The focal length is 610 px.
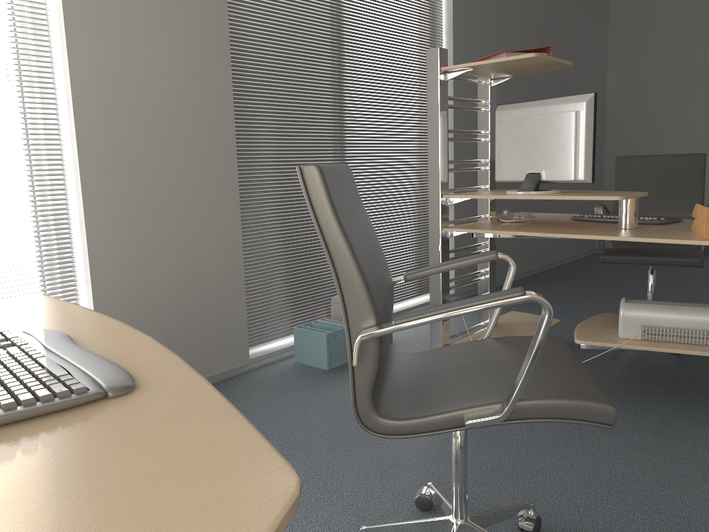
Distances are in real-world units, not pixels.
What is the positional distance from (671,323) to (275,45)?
2353 millimetres

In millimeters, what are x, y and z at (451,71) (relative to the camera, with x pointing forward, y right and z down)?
(2846, 451, -903)

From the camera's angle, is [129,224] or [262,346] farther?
[262,346]

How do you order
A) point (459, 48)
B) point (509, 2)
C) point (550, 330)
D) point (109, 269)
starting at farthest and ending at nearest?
point (509, 2) → point (459, 48) → point (550, 330) → point (109, 269)

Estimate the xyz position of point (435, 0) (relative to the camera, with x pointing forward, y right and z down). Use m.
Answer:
(4.33, 0.57, -1.87)

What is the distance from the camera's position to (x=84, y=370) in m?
0.92

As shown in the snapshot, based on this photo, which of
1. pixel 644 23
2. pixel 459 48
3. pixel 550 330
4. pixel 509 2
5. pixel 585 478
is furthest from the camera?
pixel 644 23

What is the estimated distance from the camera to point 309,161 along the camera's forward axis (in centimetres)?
354

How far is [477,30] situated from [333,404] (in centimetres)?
324

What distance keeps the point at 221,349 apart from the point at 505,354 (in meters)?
1.85

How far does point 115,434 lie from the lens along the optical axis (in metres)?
0.73

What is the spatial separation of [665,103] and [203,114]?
533 centimetres

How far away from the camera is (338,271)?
1.29m

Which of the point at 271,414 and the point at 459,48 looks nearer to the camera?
the point at 271,414

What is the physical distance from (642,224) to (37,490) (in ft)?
9.14

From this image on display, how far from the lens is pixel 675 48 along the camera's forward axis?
6.23 m

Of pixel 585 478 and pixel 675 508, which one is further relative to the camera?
pixel 585 478

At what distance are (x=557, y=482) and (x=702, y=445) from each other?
2.09ft

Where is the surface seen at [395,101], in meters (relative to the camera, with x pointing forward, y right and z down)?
(4.08, 0.27, -1.09)

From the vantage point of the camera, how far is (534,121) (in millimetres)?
2762

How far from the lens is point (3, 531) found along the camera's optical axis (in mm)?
540

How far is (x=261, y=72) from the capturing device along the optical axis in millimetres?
3228

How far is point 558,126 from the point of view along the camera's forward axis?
2667mm
